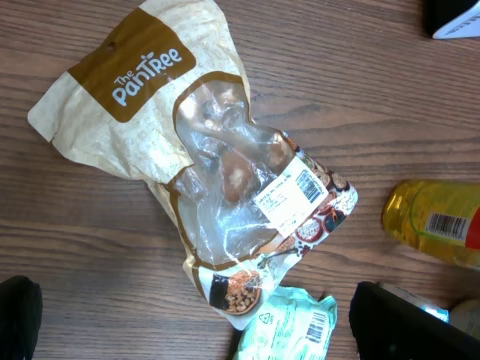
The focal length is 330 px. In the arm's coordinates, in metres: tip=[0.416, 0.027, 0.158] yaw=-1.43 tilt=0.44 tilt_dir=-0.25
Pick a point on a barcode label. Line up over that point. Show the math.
Barcode label: at (294, 193)
Spot straight below the gripper: (155, 212)
Offset right in the image ≈ 0.097 m
Offset up in the image ≈ 0.018 m
Image right, in the arm's axes = (cos(yaw), sin(yaw)) = (cos(-1.43), sin(-1.43)) = (0.140, -0.990)
Image up, in the arm's axes = (-sin(yaw), cos(yaw)) = (0.990, 0.140)
Move = offset right × image right + offset up × image up = 0.097 × (0.140, -0.990) + 0.018 × (0.990, 0.140) = (0.031, -0.094) m
Target = tip + move = (0.416, 0.027) + (0.031, -0.094) = (0.447, -0.067) m
Length of the move = √(0.031² + (-0.094)²) = 0.099 m
Lined up before moving (within 0.02 m)? 0.099 ≥ 0.02, so no
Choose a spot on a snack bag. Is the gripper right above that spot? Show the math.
Snack bag: at (162, 119)
Spot straight below the gripper: (155, 212)
Offset right in the image ≈ 0.001 m
Offset up in the image ≈ 0.065 m
Image right, in the arm's axes = (cos(yaw), sin(yaw)) = (cos(-1.43), sin(-1.43)) = (0.140, -0.990)
Image up, in the arm's axes = (-sin(yaw), cos(yaw)) = (0.990, 0.140)
Move = offset right × image right + offset up × image up = 0.001 × (0.140, -0.990) + 0.065 × (0.990, 0.140) = (0.064, 0.008) m
Target = tip + move = (0.416, 0.027) + (0.064, 0.008) = (0.480, 0.035) m
Length of the move = √(0.064² + 0.008²) = 0.064 m
Lined up (within 0.02 m)? 0.064 ≥ 0.02, so no
